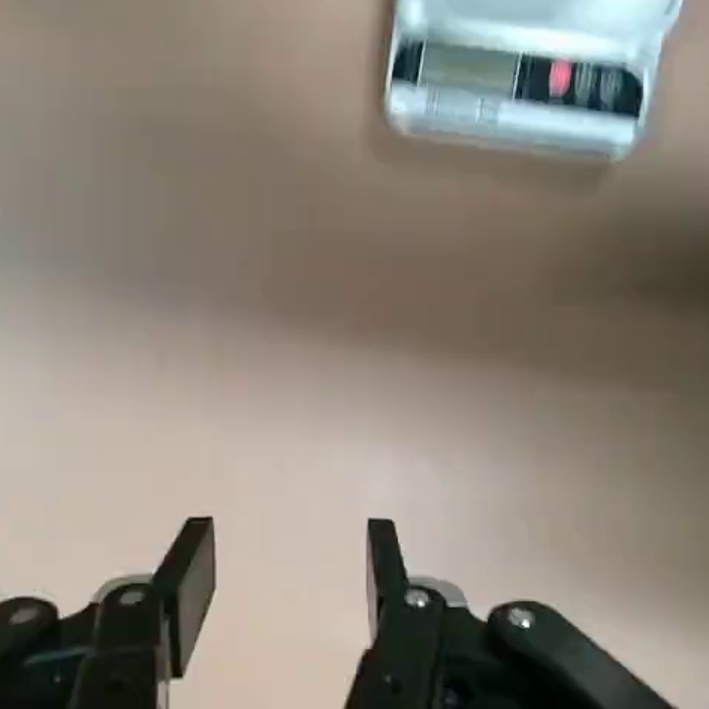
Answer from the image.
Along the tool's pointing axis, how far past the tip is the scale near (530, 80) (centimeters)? 19.3
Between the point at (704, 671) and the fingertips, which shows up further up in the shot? the fingertips
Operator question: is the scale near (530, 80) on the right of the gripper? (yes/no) yes
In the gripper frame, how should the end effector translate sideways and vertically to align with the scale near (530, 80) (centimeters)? right by 12.1 / up by 18.4
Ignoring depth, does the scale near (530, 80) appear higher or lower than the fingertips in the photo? higher
